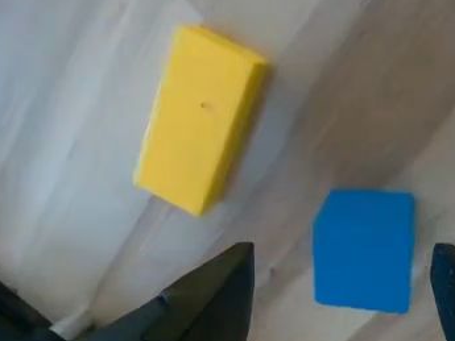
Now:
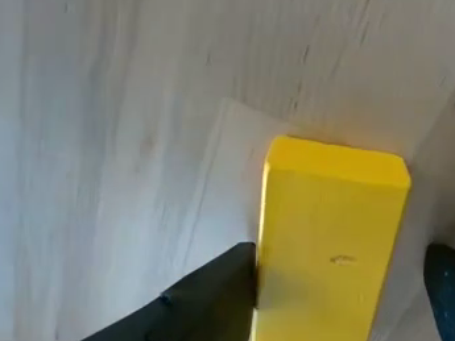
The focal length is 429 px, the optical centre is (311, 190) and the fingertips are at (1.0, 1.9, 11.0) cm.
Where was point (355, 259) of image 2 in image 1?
[219, 109]
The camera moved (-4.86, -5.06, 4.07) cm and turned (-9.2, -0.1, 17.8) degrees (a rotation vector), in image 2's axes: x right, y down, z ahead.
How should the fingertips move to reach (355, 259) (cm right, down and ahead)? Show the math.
Match in image 1: (219, 109)
Lens distortion: small
Without the rotation = (219, 109) rotated by (9.2, 0.1, -17.8) degrees = (184, 70)
Disparity in y = 70 - 259 = -189 px
Pixels from centre = 70 - 190 = -120 px
Depth = (focal length * move down - pixels from centre * move ahead) / disparity = (429 * (-5.06) - (-120) * 4.07) / (-189) = (-2170.74 - (-488.4)) / (-189) = -1682.34 / (-189) = 8.9 cm
Right of the camera = (x - centre x) * depth / focal length = (355 - 311) * 8.9 / 429 = 0.9 cm
Down from the camera = (y - centre y) * depth / focal length = (259 - 190) * 8.9 / 429 = 1.4 cm
Offset = (right, down, depth) - fingertips = (0.9, 1.4, 8.9) - (1.0, 1.9, 11.0) = (-0.1, -0.5, -2.1) cm
Between the fingers? maybe
